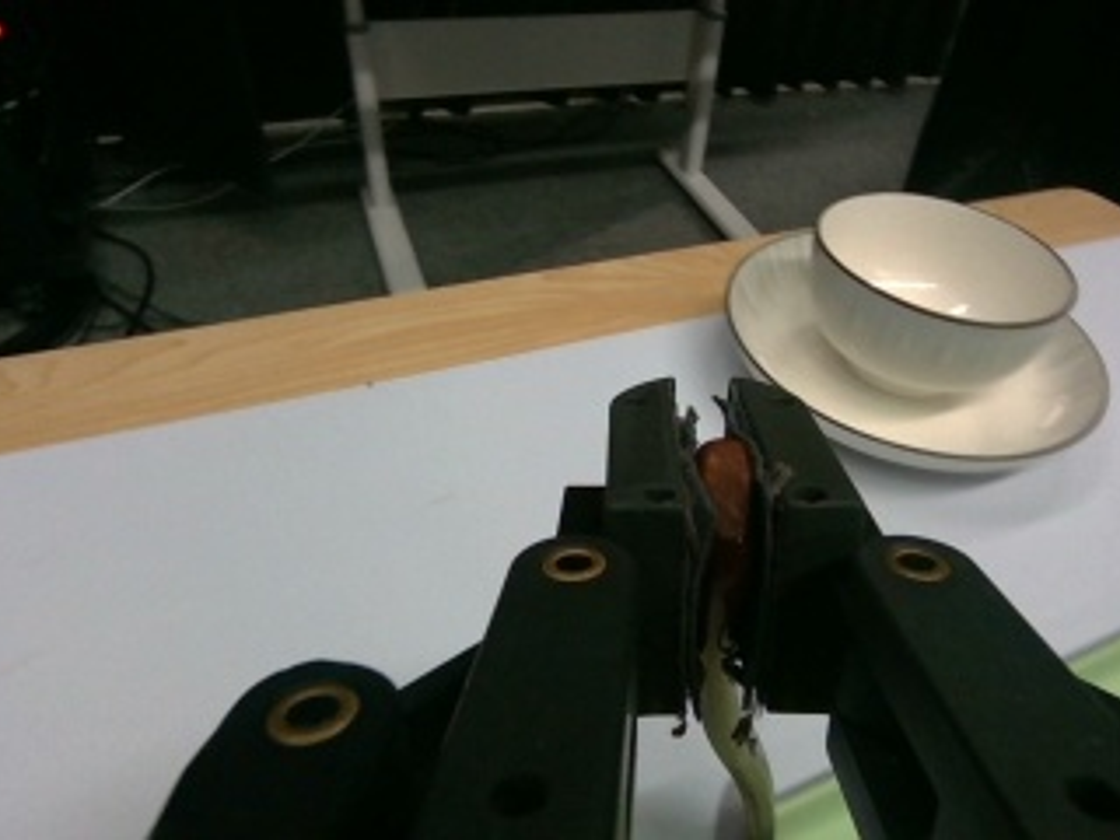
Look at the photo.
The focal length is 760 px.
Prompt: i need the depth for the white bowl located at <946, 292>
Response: 38.0 centimeters

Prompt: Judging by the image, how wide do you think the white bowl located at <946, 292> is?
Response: 11.1 centimeters

